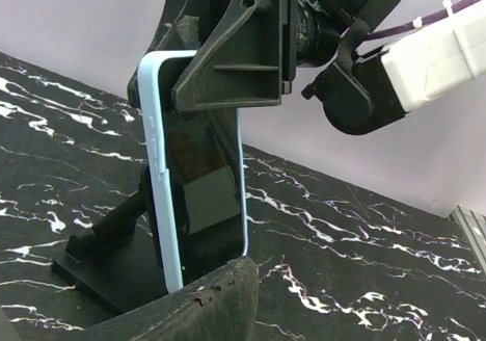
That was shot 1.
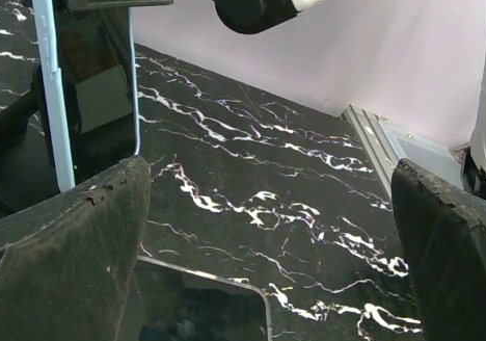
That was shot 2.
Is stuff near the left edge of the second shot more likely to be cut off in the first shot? no
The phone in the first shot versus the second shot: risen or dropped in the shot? dropped
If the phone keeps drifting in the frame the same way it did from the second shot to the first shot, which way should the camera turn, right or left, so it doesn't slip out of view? right
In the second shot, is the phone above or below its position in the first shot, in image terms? above
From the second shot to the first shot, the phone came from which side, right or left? left
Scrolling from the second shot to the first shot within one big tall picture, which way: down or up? up
